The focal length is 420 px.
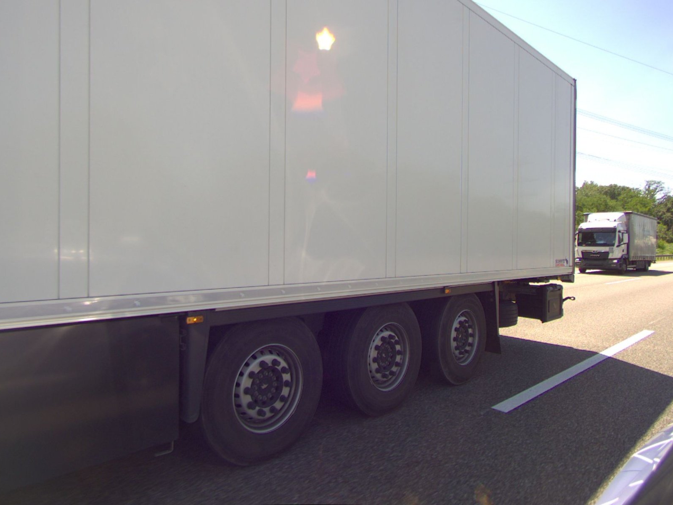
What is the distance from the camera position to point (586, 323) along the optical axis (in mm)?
8372

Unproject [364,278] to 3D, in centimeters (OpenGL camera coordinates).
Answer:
(22, -20, -336)

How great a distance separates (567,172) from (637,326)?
12.4 ft

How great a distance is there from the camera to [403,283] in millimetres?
3852

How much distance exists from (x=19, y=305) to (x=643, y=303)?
13.8m

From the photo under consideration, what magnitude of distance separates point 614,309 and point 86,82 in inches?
460

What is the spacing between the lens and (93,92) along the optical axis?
199 centimetres

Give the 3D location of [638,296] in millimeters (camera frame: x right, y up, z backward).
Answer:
(9116, -1284, -13222)

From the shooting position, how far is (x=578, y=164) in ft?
21.8

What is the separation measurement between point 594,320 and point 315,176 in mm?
8136

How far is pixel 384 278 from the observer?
3.40 meters

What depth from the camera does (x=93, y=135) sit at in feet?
6.54

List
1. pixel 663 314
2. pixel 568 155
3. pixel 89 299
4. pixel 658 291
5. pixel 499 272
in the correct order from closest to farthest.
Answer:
pixel 89 299, pixel 499 272, pixel 568 155, pixel 663 314, pixel 658 291

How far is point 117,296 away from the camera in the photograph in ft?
6.65

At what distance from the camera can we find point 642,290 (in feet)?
49.6

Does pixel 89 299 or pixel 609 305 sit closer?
pixel 89 299

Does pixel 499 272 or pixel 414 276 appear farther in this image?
pixel 499 272

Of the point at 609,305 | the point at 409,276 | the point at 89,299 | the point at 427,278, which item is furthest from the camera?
the point at 609,305

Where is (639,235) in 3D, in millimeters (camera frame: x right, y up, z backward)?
(18570, 994, -26841)

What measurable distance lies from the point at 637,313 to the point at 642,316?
40cm

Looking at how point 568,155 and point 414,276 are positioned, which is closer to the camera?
point 414,276

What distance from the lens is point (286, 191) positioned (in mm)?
2828

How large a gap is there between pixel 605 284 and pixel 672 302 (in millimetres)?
5747
